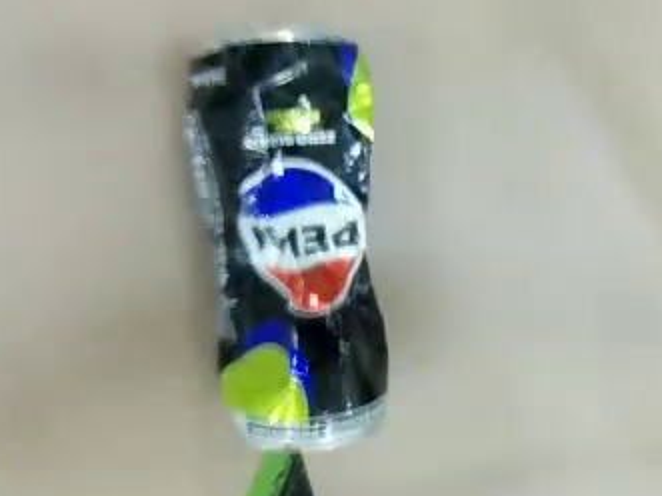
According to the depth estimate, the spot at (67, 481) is 27.0 cm from the camera.
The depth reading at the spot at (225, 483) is 27.7 cm.
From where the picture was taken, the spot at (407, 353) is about 28.1 cm away.
